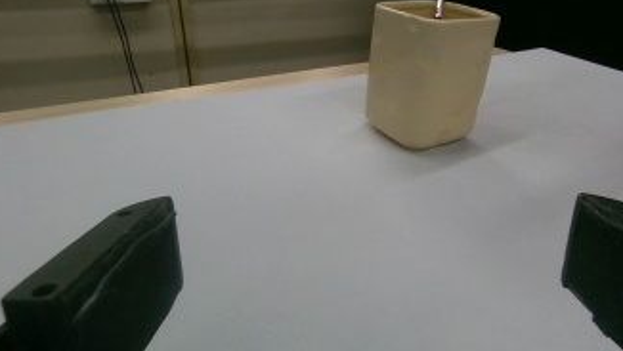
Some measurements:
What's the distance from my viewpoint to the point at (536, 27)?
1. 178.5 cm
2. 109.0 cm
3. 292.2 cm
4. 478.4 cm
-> 2
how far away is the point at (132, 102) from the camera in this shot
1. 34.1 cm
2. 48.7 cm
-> 2
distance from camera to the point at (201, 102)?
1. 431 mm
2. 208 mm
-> 1
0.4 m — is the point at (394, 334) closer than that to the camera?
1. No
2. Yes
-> 2
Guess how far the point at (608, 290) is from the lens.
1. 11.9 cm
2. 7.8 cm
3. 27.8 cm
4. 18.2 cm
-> 2
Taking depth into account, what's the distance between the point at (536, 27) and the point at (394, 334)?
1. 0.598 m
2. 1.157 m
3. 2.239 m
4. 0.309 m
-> 2
